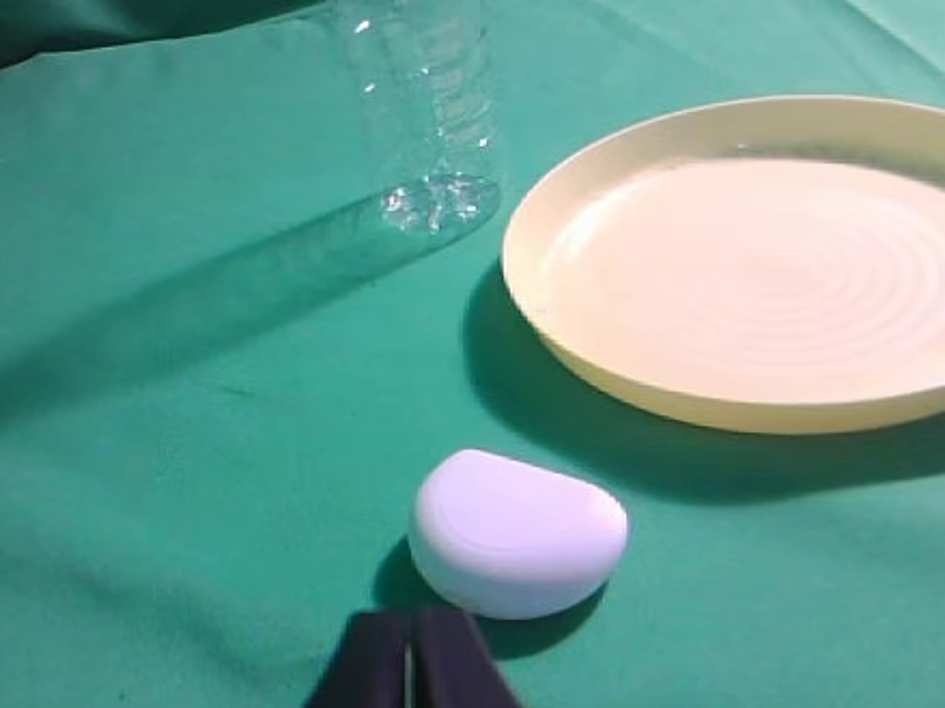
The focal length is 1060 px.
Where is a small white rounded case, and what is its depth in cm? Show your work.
Pixel: (517, 532)
Edges: (412, 511), (614, 573)
Size in pixels = sqrt((614 - 412)^2 + (573 - 511)^2) = 211 px
Physical size: about 5.6 cm
Distance from the camera = focal length * physical size / size in pixels = 1060 * 5.6 / 211 = 28.1 cm
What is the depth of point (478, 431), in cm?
34.9
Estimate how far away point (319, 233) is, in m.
0.464
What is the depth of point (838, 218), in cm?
38.0
